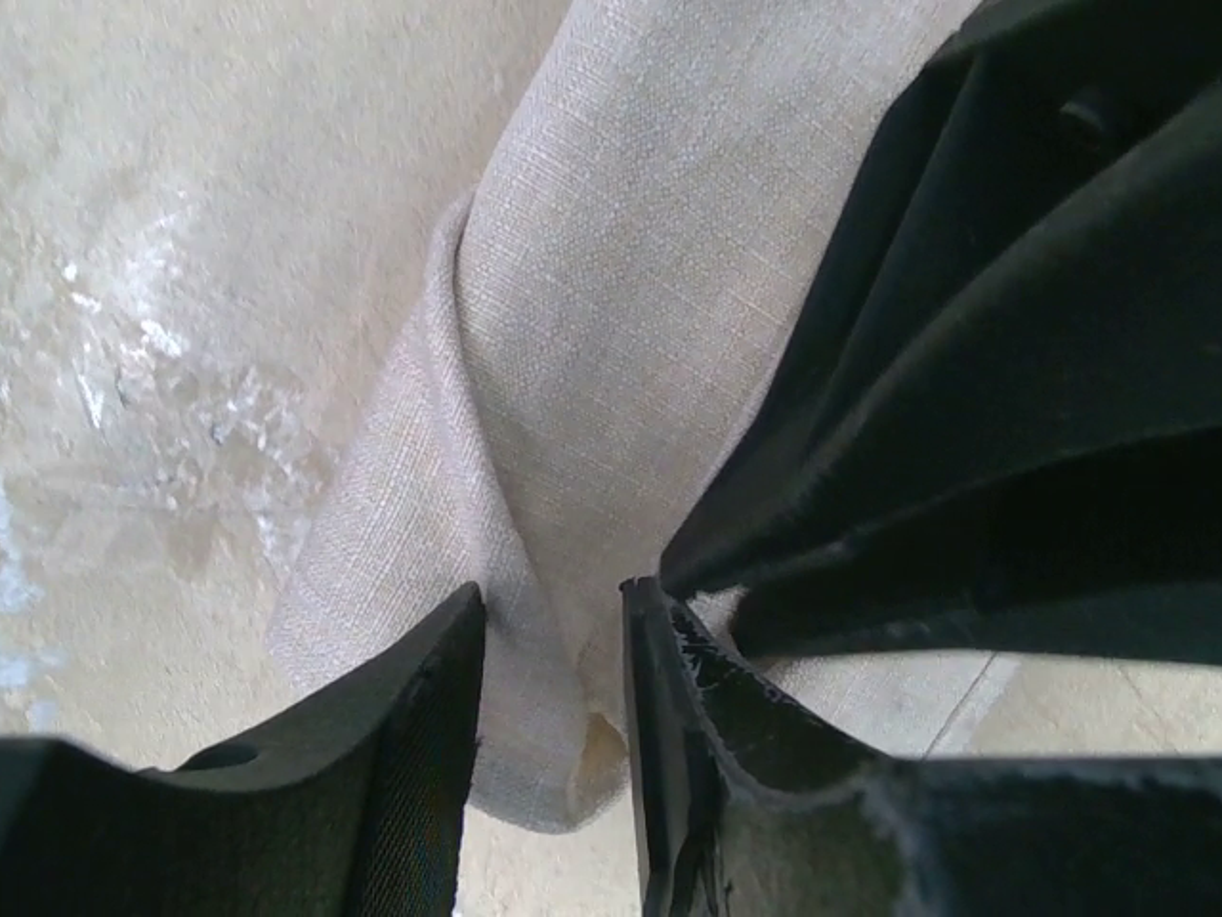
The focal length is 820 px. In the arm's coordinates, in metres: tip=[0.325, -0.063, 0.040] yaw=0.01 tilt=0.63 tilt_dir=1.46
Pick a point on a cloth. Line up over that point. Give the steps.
Cloth: at (631, 247)
Where the gripper would land: (559, 574)
Error right in the image ≈ 0.014 m
Error up in the image ≈ 0.064 m
Image right, in the arm's axes = (cos(yaw), sin(yaw)) = (cos(0.01), sin(0.01)) = (1.000, 0.010)
Image up, in the arm's axes = (-sin(yaw), cos(yaw)) = (-0.010, 1.000)
Move = error right · image right + error up · image up = 0.014 · (1.000, 0.010) + 0.064 · (-0.010, 1.000) = (0.013, 0.064) m
Target = tip + move = (0.325, -0.063) + (0.013, 0.064) = (0.338, 0.001) m
Distance to move = √(0.013² + 0.064²) = 0.065 m
Already lined up (within 0.02 m)? 0.065 ≥ 0.02, so no
